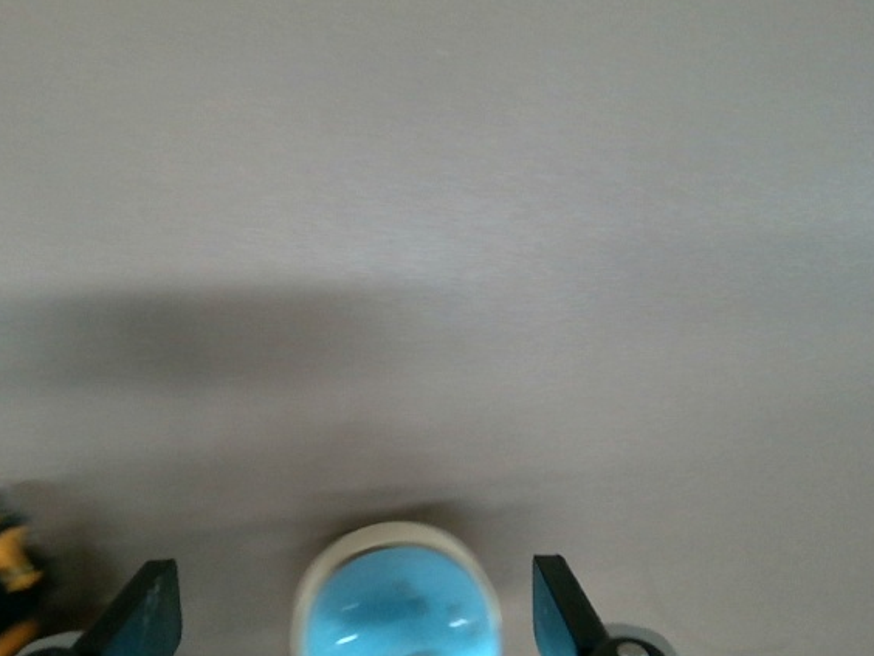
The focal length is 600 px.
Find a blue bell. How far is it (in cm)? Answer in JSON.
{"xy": [397, 636], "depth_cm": 16.2}
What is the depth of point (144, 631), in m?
0.128
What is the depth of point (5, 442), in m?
0.179
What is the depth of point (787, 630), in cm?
21.5
